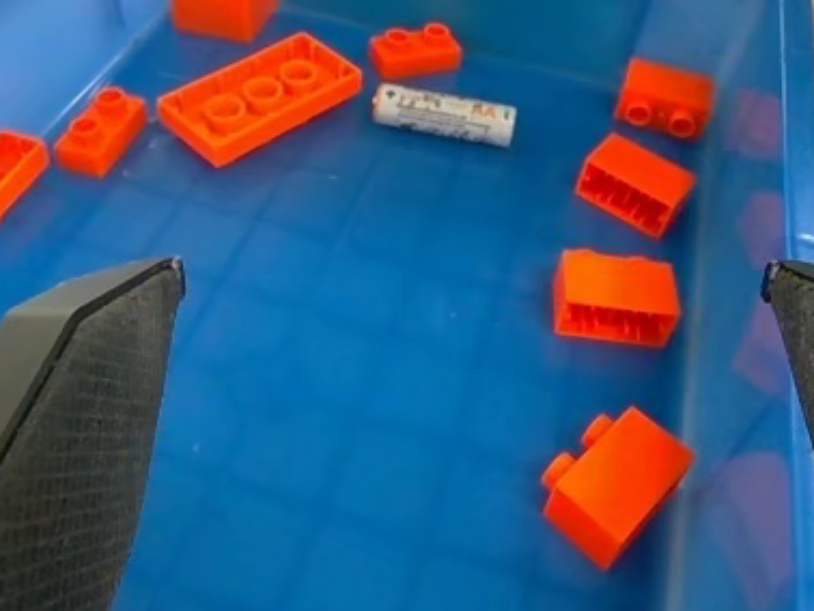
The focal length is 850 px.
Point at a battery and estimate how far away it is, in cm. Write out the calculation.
Position in the image: (433, 112)
Endpoints: (372, 102), (512, 127)
Apparent span = √((512 − 372)² + (127 − 102)²) = 142 px
Actual span ≈ 4.6 cm
Distance from the camera = focal length × actual span / apparent span = 850 × 4.6 / 142 = 27.5 cm
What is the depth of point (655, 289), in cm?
22.4
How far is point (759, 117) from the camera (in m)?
0.24
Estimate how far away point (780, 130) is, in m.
0.21
